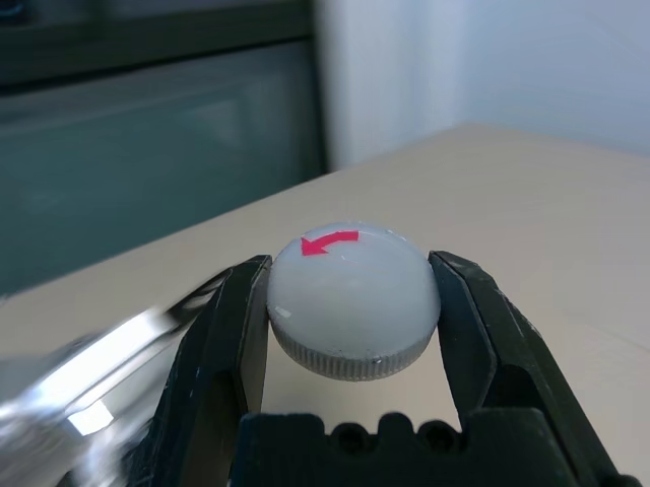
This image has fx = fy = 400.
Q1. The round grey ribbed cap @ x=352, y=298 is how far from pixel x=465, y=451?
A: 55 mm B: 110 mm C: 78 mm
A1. A

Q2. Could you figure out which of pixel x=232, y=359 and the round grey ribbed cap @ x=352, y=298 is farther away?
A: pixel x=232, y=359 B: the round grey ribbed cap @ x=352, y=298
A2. B

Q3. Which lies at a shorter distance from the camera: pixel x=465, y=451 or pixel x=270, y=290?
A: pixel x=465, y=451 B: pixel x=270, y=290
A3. A

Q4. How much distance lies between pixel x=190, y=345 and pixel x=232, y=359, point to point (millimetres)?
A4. 12 mm.

